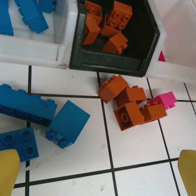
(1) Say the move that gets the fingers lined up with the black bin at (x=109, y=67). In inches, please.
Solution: Right 0.7 in, then up 0.4 in
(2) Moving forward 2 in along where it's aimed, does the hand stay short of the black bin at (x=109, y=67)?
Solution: Yes
